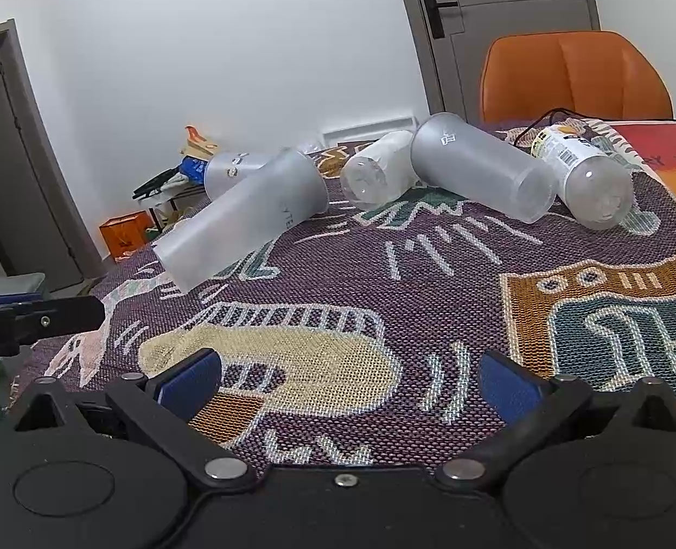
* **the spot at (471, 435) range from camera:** 0.18 m
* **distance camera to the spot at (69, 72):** 1.93 m
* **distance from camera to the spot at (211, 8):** 1.65 m
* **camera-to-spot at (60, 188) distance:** 2.25 m
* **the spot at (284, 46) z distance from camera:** 1.72 m
